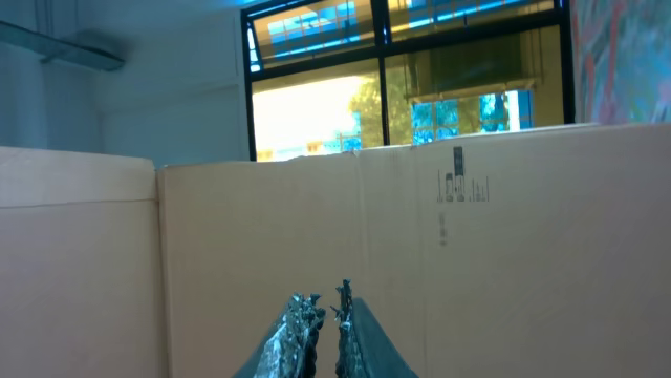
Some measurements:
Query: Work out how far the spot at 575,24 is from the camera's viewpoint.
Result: 2.09 m.
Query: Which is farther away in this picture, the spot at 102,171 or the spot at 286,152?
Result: The spot at 286,152.
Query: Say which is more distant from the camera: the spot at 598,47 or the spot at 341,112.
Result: The spot at 341,112.
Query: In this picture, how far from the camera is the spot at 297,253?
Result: 0.93 m.
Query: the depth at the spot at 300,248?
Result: 0.92 m.
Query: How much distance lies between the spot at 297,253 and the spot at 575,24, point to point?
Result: 2.31 m.
